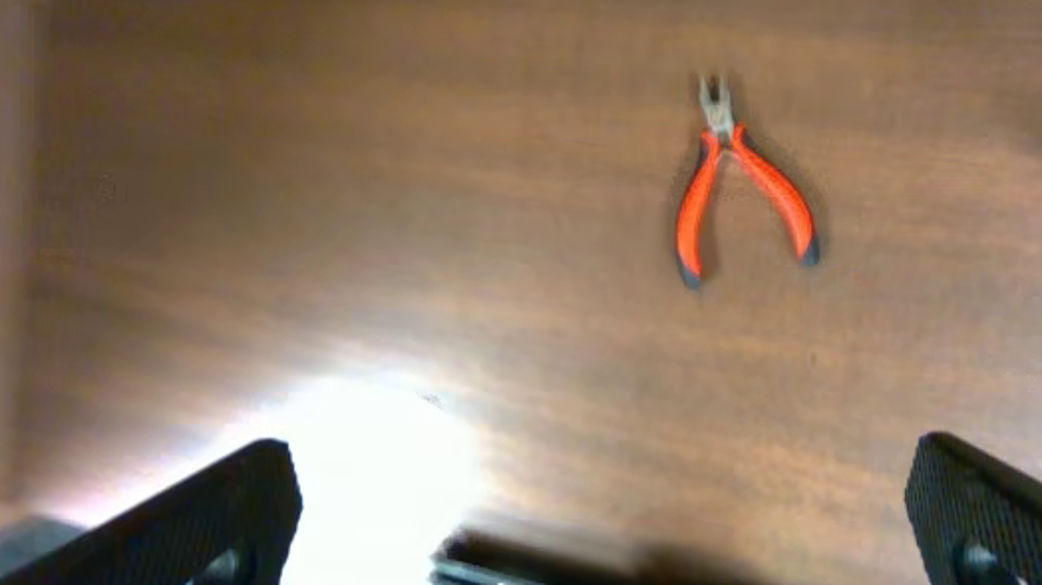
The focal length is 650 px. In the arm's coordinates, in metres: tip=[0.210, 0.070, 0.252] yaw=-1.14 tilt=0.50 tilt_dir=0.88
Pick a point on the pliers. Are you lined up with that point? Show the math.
Pliers: at (722, 138)
Going straight down, the gripper lands at: (716, 301)
Error right in the picture ≈ 0.002 m
Error up in the picture ≈ 0.086 m
Picture right, in the arm's axes = (cos(yaw), sin(yaw)) = (cos(-1.14), sin(-1.14)) = (0.418, -0.909)
Picture up, in the arm's axes = (-sin(yaw), cos(yaw)) = (0.909, 0.418)
Move = error right × picture right + error up × picture up = 0.002 × (0.418, -0.909) + 0.086 × (0.909, 0.418) = (0.079, 0.034) m
Target = tip + move = (0.210, 0.070) + (0.079, 0.034) = (0.289, 0.104) m
Length of the move = √(0.079² + 0.034²) = 0.086 m
Lined up (within 0.02 m)? 0.086 ≥ 0.02, so no
